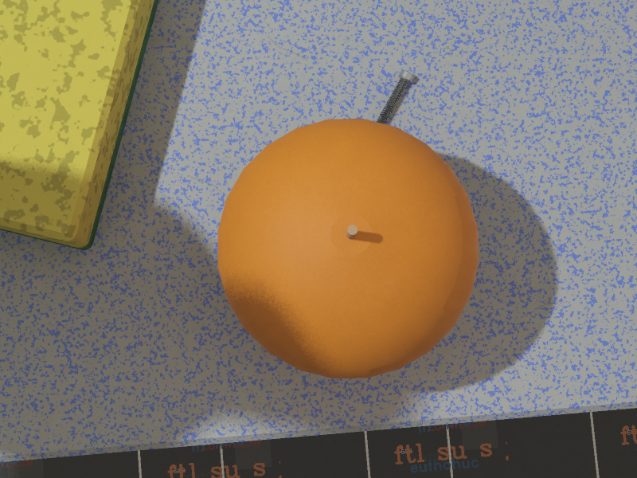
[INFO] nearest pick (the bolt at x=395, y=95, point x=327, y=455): The bolt at x=395, y=95
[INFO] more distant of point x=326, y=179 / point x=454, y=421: Point x=454, y=421
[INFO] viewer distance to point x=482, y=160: 0.373 m
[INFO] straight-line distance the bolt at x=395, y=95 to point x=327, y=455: 0.852 m
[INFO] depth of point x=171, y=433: 0.363 m
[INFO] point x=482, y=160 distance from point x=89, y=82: 0.125 m
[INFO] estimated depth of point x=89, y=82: 0.346 m
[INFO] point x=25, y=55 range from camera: 0.347 m
